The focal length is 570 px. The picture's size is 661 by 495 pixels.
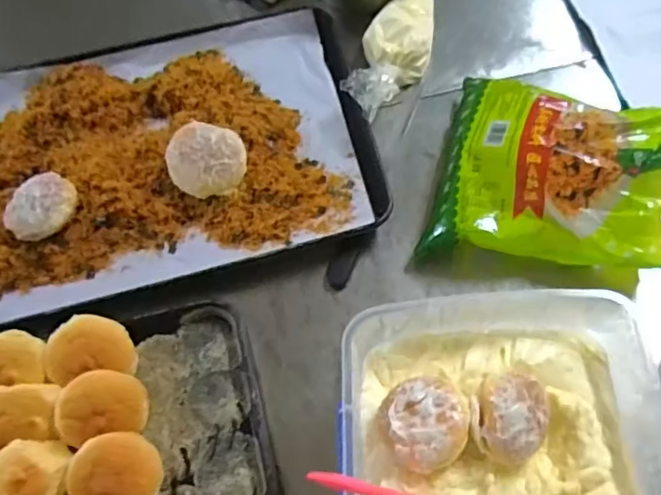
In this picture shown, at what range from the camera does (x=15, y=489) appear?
1.959 feet

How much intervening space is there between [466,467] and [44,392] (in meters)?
0.450

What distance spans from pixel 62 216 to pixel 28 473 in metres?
0.310

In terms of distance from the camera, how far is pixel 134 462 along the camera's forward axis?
60.1cm

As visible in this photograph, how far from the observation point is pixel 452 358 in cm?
57.8

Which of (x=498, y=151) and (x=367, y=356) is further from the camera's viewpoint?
(x=498, y=151)

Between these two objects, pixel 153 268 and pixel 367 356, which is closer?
pixel 367 356

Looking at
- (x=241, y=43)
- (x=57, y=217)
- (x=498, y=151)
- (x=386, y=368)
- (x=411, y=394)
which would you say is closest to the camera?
(x=411, y=394)

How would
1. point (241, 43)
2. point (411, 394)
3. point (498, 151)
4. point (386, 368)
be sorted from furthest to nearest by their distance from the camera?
point (241, 43), point (498, 151), point (386, 368), point (411, 394)

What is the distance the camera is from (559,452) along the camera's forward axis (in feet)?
1.757

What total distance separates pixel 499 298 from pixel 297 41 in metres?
0.530

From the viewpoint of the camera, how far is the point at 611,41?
2.651 feet

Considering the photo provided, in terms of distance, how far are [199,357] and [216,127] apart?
0.960 ft

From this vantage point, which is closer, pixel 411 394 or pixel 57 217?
pixel 411 394

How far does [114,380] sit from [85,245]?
0.218 metres

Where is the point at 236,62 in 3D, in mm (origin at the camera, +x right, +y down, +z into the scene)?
(-136, -275, 897)

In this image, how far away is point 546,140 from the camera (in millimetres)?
653

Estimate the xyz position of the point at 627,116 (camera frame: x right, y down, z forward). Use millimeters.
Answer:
(357, -156, 660)

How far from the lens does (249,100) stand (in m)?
0.847

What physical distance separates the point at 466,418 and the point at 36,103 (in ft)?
2.345

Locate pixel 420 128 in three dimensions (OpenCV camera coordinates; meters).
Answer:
(0.130, -0.167, 0.813)

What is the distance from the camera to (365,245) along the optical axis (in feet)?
2.449

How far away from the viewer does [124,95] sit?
0.861 meters
